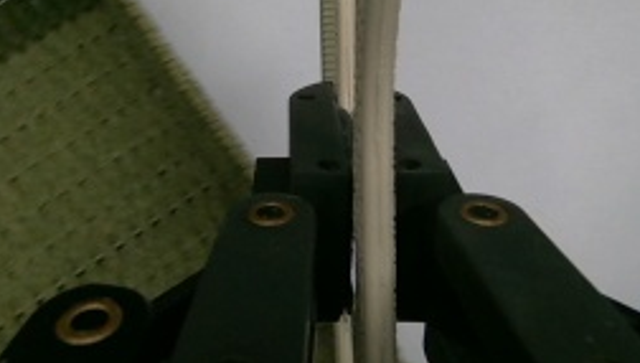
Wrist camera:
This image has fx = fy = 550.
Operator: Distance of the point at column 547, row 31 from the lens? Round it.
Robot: Approx. 37 centimeters.
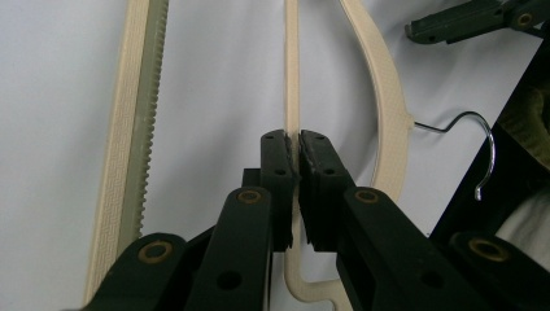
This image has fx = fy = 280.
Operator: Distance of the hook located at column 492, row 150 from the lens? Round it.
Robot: Approx. 18 centimeters.
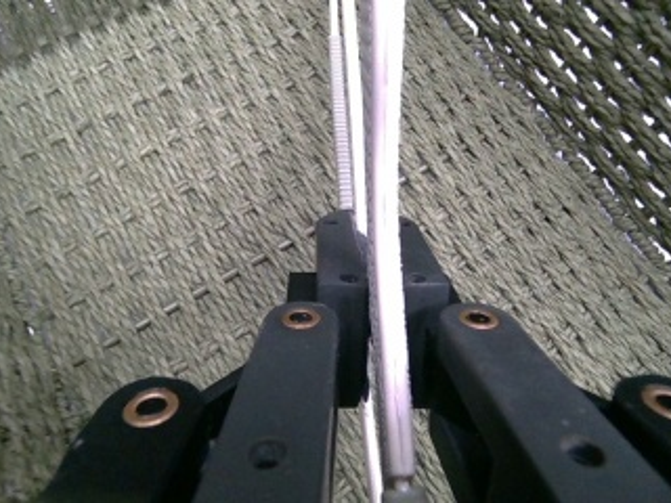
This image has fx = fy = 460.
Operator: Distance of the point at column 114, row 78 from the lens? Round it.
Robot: Approx. 22 centimeters.
